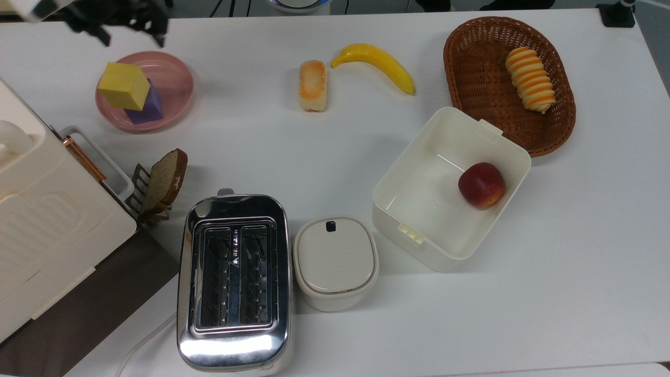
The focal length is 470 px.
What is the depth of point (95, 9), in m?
0.629
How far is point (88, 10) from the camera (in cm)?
62.6
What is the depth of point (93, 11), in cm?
62.9
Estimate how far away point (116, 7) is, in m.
0.649
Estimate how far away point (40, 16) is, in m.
0.583
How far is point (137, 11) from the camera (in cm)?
67.8
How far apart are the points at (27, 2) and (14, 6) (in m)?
0.020
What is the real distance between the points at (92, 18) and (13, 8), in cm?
9.4
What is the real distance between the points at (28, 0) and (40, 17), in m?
0.023
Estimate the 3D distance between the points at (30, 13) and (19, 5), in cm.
1.5
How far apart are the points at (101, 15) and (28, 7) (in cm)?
9.2
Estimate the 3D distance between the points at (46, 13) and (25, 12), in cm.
2.3
